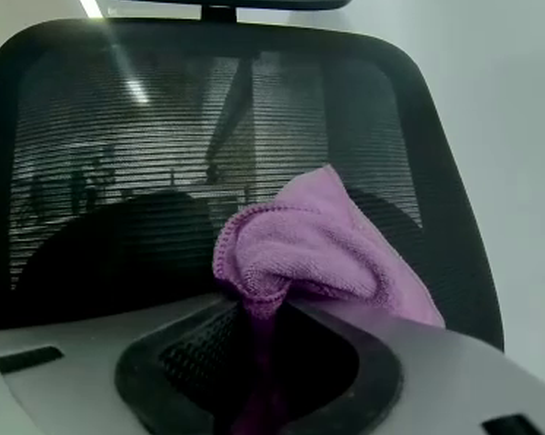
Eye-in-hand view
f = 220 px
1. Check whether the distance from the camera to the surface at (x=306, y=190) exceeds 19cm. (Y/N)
N
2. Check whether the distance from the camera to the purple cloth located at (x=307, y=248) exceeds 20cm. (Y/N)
N
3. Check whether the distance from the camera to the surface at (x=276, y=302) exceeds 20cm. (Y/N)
N
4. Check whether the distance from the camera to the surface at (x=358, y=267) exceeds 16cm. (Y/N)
N
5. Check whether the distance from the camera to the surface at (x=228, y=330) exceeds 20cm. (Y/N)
N
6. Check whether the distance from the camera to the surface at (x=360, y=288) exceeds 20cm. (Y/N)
N
